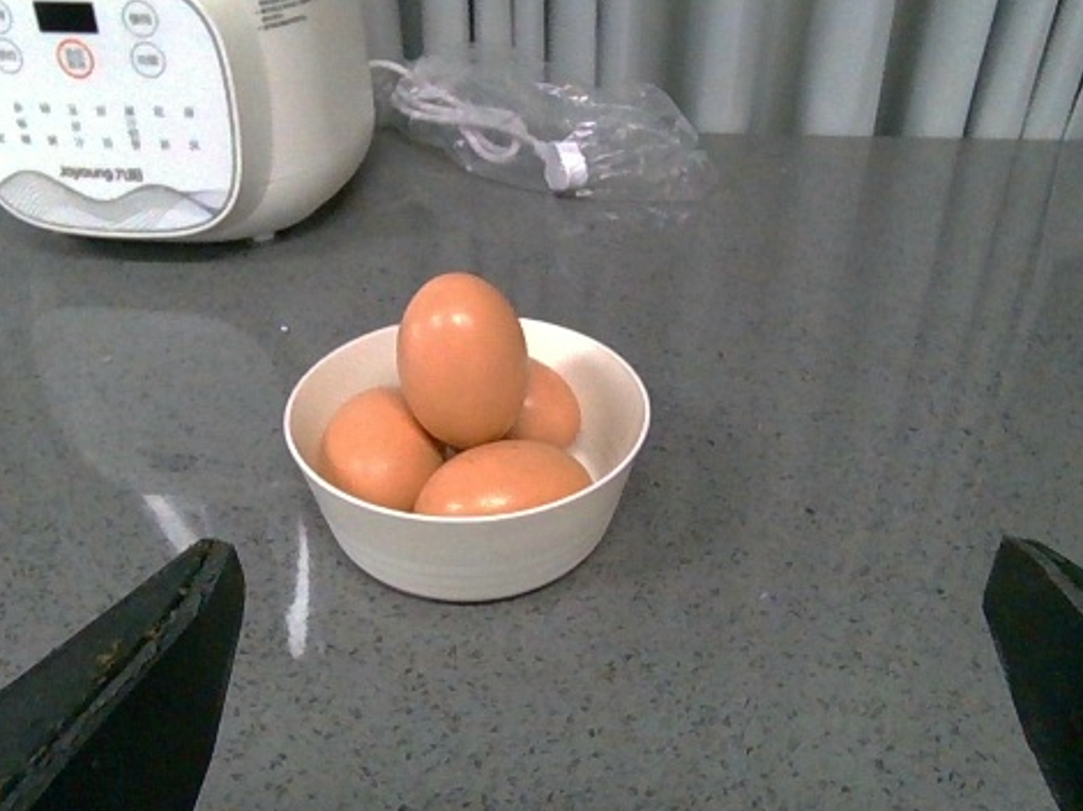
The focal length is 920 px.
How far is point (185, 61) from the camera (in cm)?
43.5
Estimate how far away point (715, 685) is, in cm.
26.1
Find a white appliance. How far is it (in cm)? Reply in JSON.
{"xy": [155, 47], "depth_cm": 43.1}
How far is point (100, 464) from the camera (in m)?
0.350
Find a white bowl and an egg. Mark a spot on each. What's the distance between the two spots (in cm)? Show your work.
White bowl: pixel (512, 554), depth ≈ 26.9 cm
Egg: pixel (462, 337), depth ≈ 28.1 cm
Gap across the image ≈ 6.6 cm
Depth gap = 28.1 - 26.9 = 1.2 cm
Total distance = sqrt(gap across the image^2 + depth gap^2) = sqrt(6.6^2 + 1.2^2) = 6.7 cm
